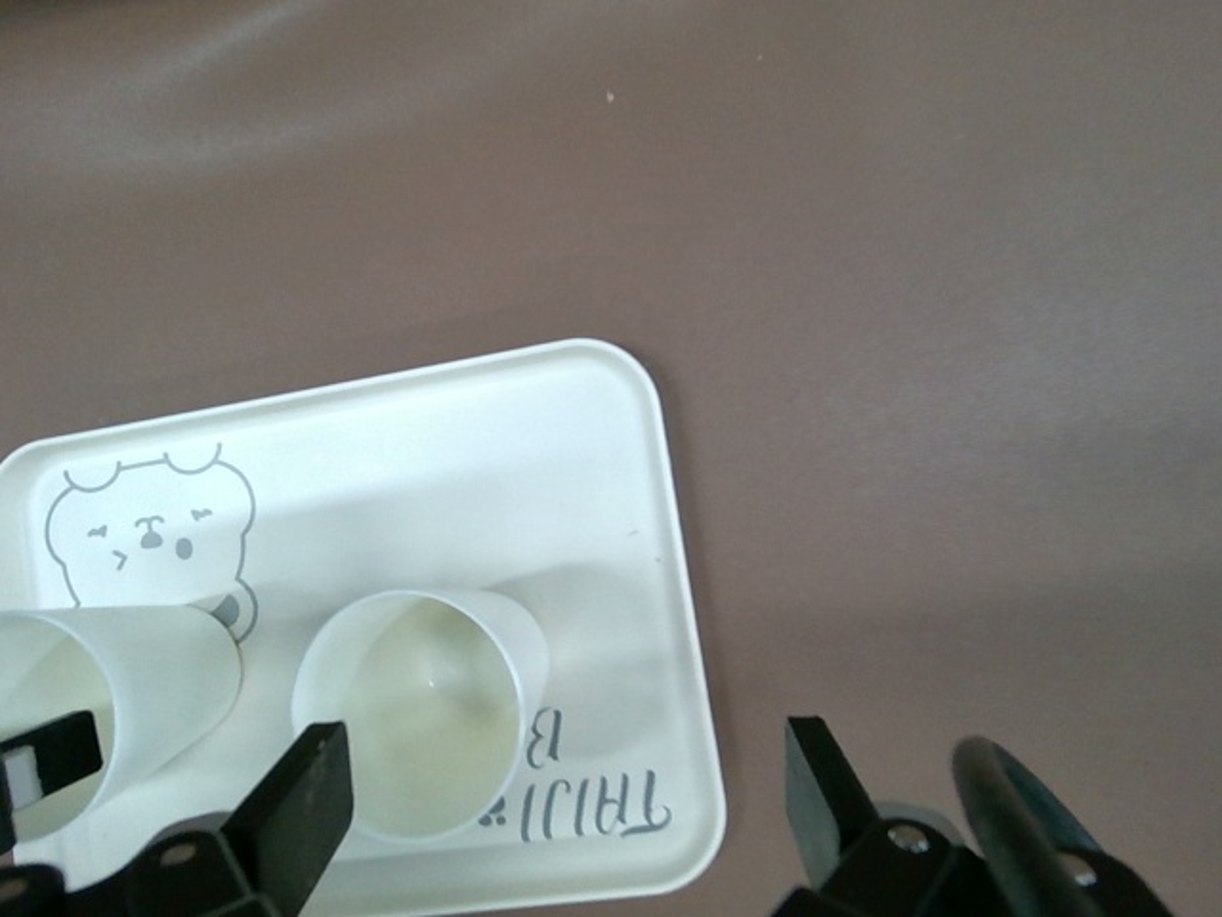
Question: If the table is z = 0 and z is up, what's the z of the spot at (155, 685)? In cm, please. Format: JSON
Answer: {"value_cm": 6.0}

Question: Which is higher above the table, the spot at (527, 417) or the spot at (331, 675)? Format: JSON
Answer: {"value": "spot at (331, 675)"}

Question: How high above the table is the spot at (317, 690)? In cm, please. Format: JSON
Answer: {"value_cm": 6.5}

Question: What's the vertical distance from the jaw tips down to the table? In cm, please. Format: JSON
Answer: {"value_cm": 14.1}

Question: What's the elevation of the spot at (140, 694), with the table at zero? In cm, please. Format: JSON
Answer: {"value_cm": 7.0}

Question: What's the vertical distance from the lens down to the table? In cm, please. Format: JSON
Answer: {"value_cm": 30.5}

